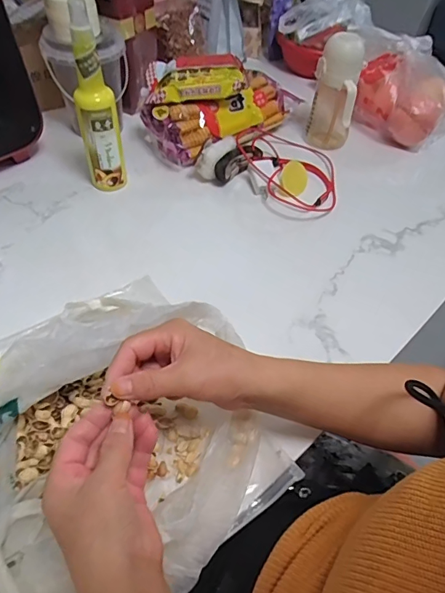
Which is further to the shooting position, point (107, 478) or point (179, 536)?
point (179, 536)

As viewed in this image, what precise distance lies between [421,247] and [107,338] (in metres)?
0.46

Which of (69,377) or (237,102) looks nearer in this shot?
(69,377)

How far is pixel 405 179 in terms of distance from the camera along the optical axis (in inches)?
31.52

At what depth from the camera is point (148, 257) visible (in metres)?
0.66

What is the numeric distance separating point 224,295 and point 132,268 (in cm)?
13.8

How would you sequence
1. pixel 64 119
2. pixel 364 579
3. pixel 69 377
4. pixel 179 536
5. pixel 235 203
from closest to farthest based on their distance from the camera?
1. pixel 364 579
2. pixel 179 536
3. pixel 69 377
4. pixel 235 203
5. pixel 64 119

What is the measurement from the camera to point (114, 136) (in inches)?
24.06

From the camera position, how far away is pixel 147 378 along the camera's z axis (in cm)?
33.3

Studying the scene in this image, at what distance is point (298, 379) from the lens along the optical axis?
35.9 centimetres

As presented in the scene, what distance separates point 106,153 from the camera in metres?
0.63

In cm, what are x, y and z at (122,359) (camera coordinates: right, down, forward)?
(-7.6, 4.8, 34.3)

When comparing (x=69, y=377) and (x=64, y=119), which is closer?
(x=69, y=377)

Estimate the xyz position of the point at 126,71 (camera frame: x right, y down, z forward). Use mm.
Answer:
(-159, -376, 741)

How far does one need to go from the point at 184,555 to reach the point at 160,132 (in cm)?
57.6

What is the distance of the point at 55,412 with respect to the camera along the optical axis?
0.43 metres

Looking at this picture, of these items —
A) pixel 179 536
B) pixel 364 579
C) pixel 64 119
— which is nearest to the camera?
pixel 364 579

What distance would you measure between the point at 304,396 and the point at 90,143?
462 millimetres

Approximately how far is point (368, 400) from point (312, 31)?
0.78 m

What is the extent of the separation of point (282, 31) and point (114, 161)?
1.679ft

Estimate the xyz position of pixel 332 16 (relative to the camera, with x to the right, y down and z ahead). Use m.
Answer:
(0.211, -0.537, 0.835)

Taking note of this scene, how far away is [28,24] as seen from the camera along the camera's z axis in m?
0.70

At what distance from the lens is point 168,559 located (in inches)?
13.45
